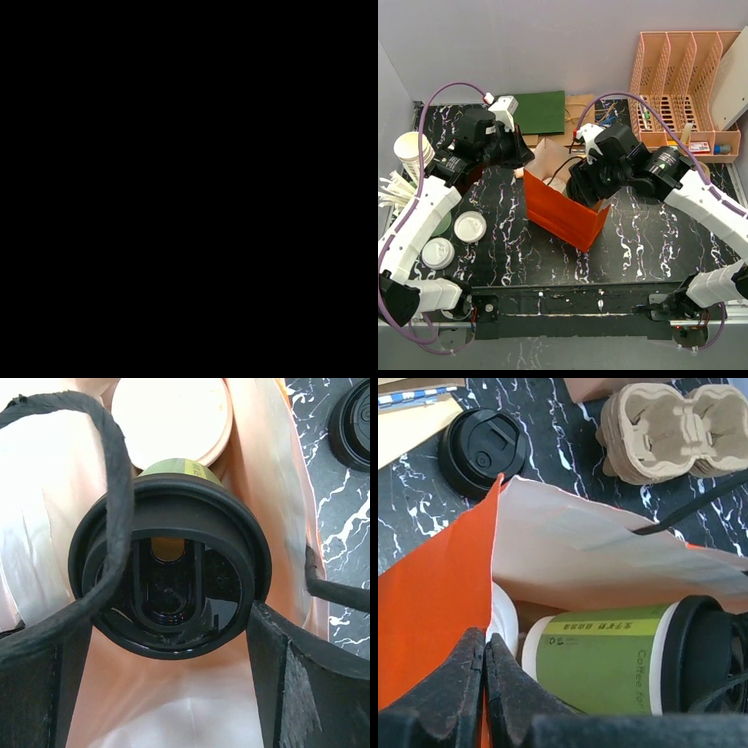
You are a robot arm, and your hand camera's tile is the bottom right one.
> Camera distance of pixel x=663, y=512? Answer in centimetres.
59.0
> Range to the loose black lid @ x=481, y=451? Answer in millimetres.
409
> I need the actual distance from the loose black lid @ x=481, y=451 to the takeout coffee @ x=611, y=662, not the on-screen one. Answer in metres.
0.258
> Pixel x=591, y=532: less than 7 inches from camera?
No.
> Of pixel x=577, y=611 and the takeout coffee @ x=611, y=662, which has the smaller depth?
takeout coffee @ x=611, y=662
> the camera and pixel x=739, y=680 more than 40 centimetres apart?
No.
